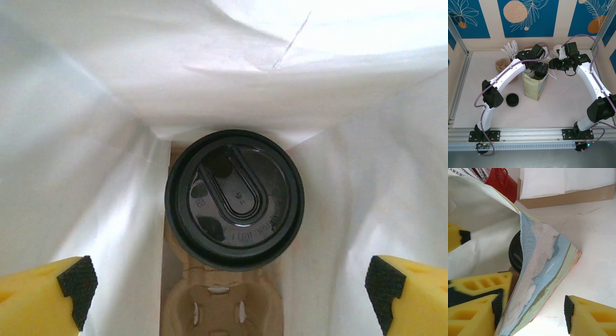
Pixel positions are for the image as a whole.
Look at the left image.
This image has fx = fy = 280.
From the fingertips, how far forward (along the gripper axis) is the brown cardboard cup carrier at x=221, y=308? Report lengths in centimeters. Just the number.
11.8

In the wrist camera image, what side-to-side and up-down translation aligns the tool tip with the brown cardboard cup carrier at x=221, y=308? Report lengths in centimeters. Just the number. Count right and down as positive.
(-0.6, 17.6)

